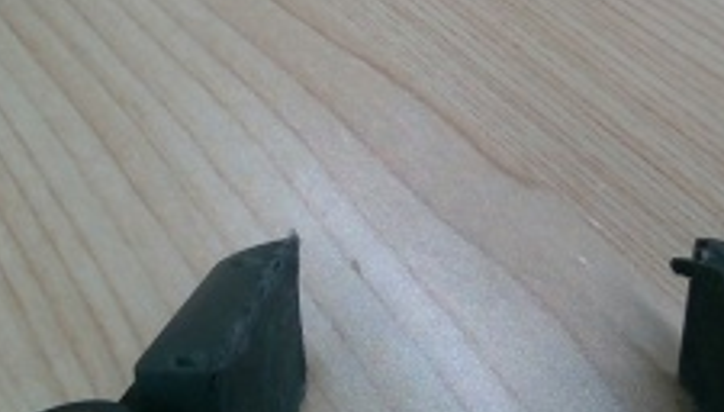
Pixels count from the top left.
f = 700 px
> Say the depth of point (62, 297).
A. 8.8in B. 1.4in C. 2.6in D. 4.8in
D
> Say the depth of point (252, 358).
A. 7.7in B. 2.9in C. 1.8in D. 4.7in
B
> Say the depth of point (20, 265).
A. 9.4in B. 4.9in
B
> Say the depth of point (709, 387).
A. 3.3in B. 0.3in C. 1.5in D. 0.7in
A
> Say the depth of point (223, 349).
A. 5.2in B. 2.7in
B
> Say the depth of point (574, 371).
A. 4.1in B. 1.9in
A
